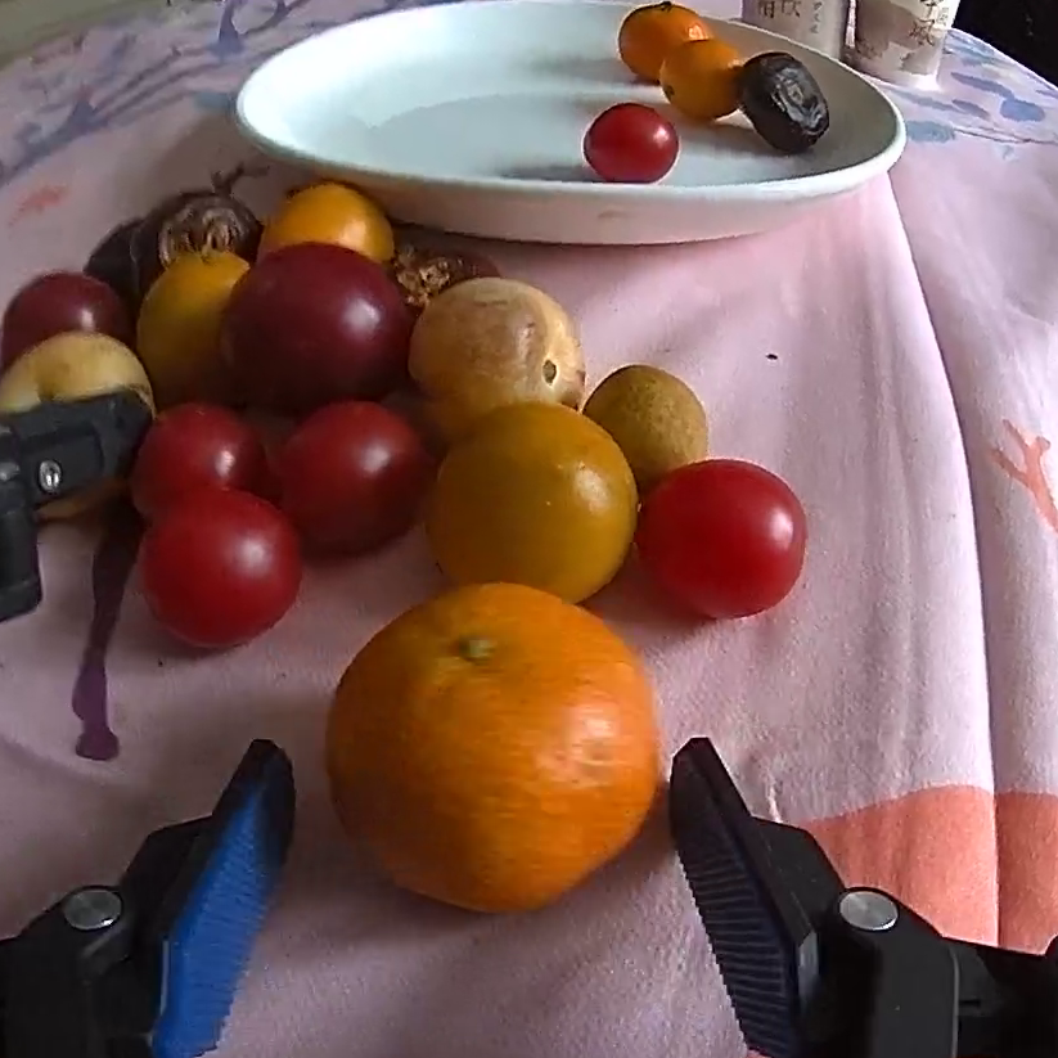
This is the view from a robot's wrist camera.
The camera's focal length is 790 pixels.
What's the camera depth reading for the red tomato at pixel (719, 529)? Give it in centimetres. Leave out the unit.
13
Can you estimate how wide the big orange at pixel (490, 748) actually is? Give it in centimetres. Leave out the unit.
4
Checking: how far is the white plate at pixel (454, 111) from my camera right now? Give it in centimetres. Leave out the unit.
30
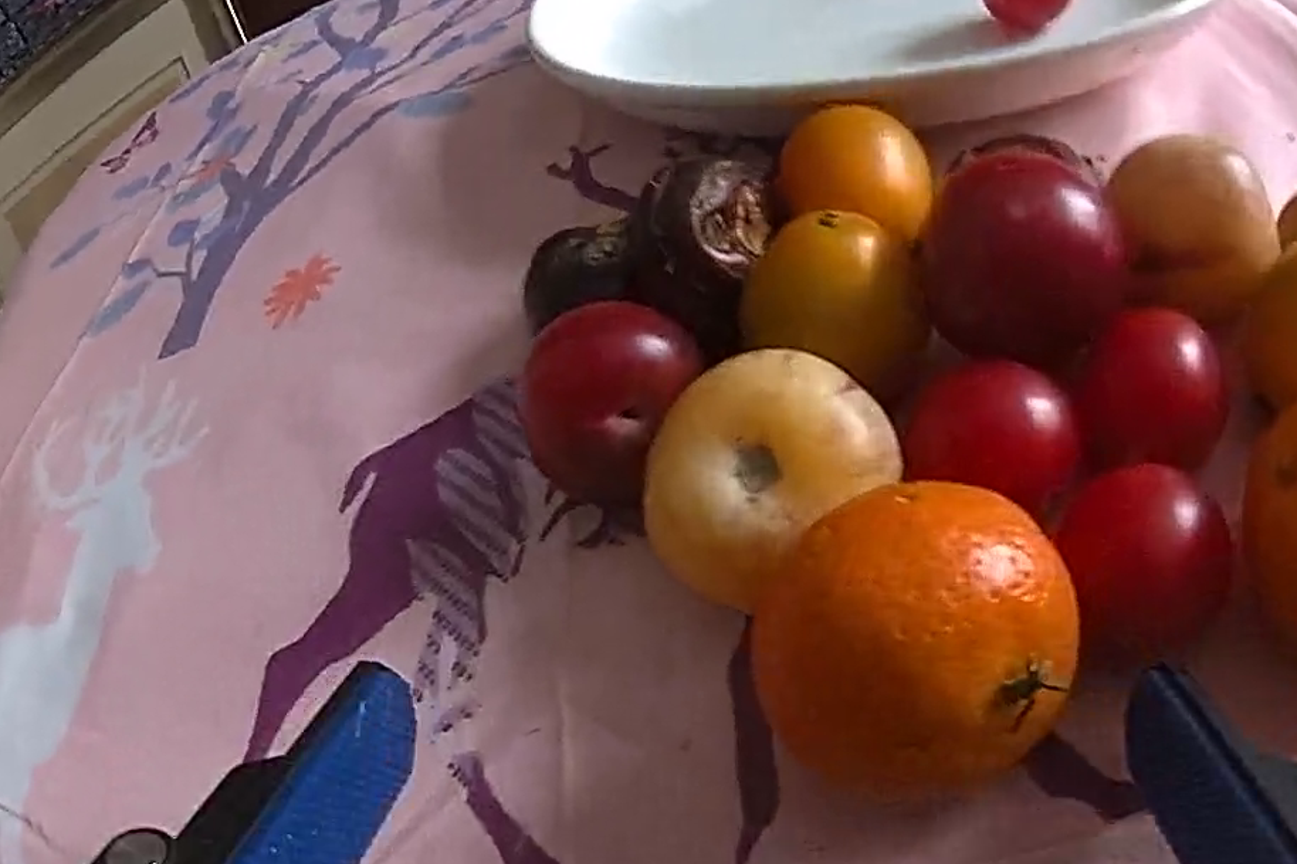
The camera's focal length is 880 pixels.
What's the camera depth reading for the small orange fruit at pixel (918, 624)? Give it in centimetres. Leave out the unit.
10
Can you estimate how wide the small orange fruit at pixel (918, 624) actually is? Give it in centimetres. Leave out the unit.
4
